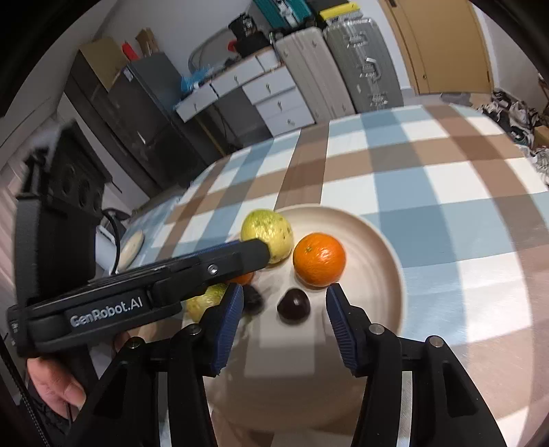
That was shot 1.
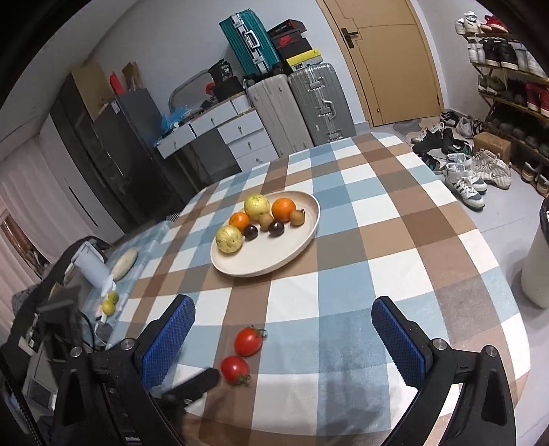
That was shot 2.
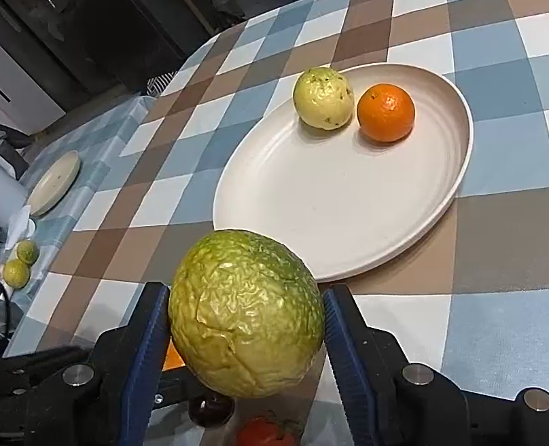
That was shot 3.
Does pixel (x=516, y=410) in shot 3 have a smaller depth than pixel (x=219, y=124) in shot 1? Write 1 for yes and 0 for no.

1

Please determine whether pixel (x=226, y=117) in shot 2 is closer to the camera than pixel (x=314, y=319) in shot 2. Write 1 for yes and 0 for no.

0

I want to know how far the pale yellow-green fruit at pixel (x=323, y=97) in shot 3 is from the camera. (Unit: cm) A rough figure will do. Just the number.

32

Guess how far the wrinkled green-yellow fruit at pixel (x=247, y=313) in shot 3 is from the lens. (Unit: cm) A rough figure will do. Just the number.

11

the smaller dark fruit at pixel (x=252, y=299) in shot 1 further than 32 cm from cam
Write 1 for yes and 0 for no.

0

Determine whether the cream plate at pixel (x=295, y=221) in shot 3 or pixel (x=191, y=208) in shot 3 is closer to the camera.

cream plate at pixel (x=295, y=221) in shot 3

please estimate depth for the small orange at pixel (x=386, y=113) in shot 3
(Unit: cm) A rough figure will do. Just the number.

29

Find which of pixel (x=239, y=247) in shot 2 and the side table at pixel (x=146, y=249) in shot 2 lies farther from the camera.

side table at pixel (x=146, y=249) in shot 2

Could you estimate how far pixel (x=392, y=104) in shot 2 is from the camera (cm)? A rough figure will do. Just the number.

202

